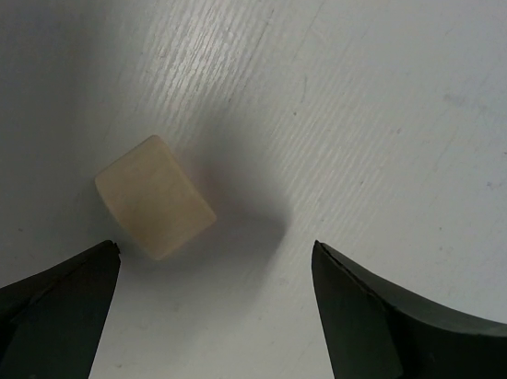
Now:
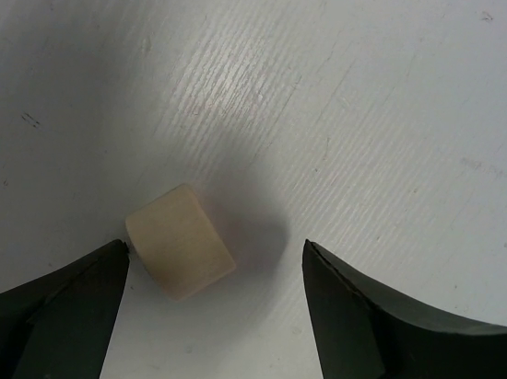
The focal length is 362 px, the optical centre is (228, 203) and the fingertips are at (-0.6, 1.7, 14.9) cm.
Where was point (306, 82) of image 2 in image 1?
[279, 16]
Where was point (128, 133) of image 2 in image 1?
[90, 81]
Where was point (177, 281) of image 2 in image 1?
[154, 238]
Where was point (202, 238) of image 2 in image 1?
[177, 191]
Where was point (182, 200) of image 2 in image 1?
[154, 152]
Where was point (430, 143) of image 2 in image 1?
[412, 79]
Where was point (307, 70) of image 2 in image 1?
[279, 2]
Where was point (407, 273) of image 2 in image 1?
[392, 218]
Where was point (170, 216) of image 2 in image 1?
[141, 169]
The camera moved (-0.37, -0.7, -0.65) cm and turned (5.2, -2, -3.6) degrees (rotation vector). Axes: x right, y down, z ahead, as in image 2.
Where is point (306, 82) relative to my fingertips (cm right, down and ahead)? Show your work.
Same point in image 1: (279, 16)
Lens distortion: small
Corrected for the turn = (279, 16) rotated by (-5.2, 2, 3.6) degrees = (300, 59)
Shift in y = 59 − 82 = -23 px
Pixels from centre = 59 − 203 = -144 px
Depth = (focal length × move down − pixels from centre × move ahead) / shift = (362 × (-0.7) − (-144) × (-0.65)) / (-23) = (-253.4 − 93.6) / (-23) = -347 / (-23) = 15.1 cm
Right of the camera = (x − centre x) × depth / focal length = (306 − 228) × 15.1 / 362 = 3.3 cm
Down from the camera = (y − centre y) × depth / focal length = (82 − 203) × 15.1 / 362 = -5.0 cm
From the fingertips = (right, down, depth) − fingertips = (3.3, -5.0, 15.1) − (-0.6, 1.7, 14.9) = (3.9, -6.7, 0.2) cm
Would closing now pinch that exact spot? no
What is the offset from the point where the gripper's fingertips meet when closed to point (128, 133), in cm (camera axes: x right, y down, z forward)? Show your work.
Same point in image 1: (90, 81)
Lens distortion: small
Corrected for the turn = (90, 81) rotated by (-5.2, 2, 3.6) degrees = (114, 110)
Shift in y = 110 − 133 = -23 px
Pixels from centre = 110 − 203 = -93 px
Depth = (focal length × move down − pixels from centre × move ahead) / shift = (362 × (-0.7) − (-93) × (-0.65)) / (-23) = (-253.4 − 60.45) / (-23) = -313.85 / (-23) = 13.6 cm
Right of the camera = (x − centre x) × depth / focal length = (128 − 228) × 13.6 / 362 = -3.8 cm
Down from the camera = (y − centre y) × depth / focal length = (133 − 203) × 13.6 / 362 = -2.6 cm
From the fingertips = (right, down, depth) − fingertips = (-3.8, -2.6, 13.6) − (-0.6, 1.7, 14.9) = (-3.2, -4.3, -1.3) cm
Would closing now pinch that exact spot? no
